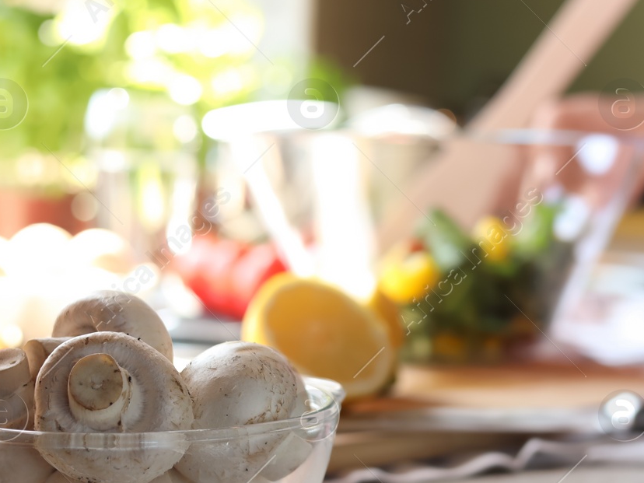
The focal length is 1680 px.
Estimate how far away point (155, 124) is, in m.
0.966
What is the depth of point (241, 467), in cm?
52.0
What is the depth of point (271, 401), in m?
0.524
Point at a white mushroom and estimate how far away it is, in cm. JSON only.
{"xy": [111, 407], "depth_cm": 50.1}
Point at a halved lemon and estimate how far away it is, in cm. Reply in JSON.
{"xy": [323, 332], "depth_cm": 73.4}
